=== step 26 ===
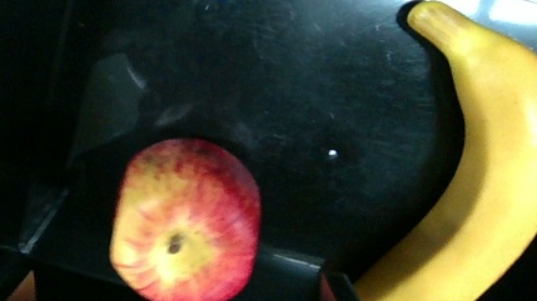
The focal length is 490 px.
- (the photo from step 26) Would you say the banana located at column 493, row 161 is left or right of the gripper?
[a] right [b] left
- a
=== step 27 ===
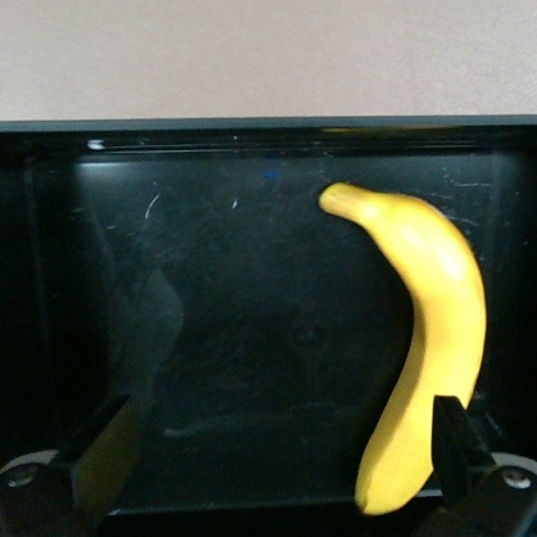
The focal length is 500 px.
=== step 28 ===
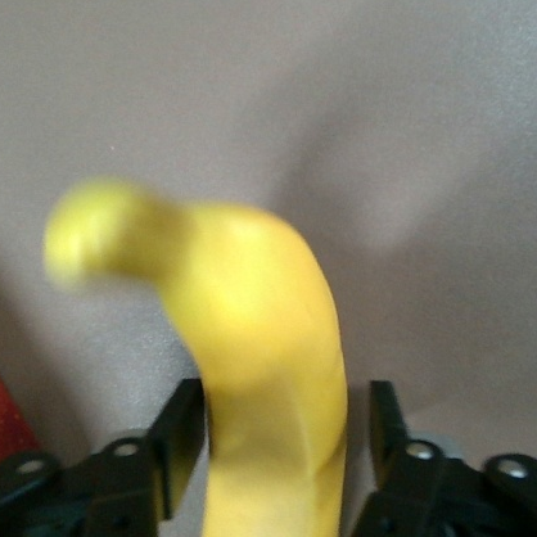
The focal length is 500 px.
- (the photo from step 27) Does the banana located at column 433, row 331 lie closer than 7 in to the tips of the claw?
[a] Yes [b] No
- a
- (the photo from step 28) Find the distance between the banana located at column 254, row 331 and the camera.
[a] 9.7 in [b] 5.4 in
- b
